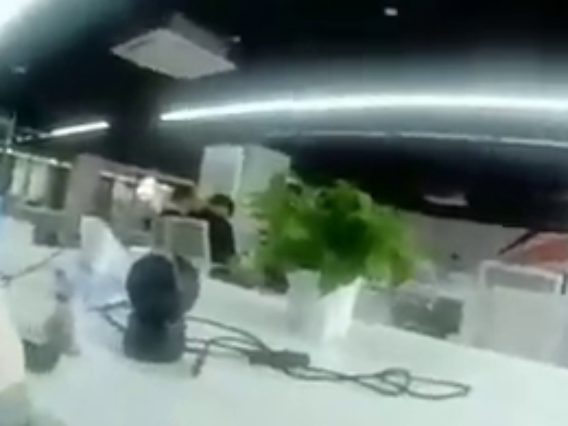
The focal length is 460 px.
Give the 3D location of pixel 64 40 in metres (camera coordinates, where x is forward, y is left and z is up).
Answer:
(3.763, 2.031, 1.636)

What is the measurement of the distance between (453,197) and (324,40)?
2.548 meters

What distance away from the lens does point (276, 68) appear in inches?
160.75

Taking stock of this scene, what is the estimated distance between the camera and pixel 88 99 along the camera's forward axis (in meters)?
4.982

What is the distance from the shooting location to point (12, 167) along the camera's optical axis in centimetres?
456.6

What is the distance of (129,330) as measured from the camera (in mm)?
555

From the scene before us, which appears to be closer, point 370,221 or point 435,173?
point 370,221

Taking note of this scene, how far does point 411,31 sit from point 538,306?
249.2 cm

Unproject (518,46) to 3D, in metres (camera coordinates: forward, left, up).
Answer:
(2.941, -1.718, 1.241)

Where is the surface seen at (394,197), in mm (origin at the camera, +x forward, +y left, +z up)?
(5251, -1273, 182)

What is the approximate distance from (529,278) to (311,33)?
2455 millimetres

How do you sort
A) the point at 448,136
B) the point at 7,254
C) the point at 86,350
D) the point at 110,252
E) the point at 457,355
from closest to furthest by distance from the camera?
1. the point at 86,350
2. the point at 110,252
3. the point at 457,355
4. the point at 7,254
5. the point at 448,136

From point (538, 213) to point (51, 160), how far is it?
5549mm

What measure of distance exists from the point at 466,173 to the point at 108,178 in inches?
160.19

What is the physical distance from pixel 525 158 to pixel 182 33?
3.754 meters

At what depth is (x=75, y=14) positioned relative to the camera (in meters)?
3.314

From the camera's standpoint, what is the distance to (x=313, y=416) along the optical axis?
0.455 metres

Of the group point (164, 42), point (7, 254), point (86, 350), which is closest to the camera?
point (86, 350)

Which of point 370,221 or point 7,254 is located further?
point 7,254

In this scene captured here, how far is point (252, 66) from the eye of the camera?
13.390 ft

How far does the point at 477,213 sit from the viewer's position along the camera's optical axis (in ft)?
16.267

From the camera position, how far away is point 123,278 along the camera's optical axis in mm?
790

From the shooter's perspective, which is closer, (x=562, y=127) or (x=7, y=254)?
(x=7, y=254)
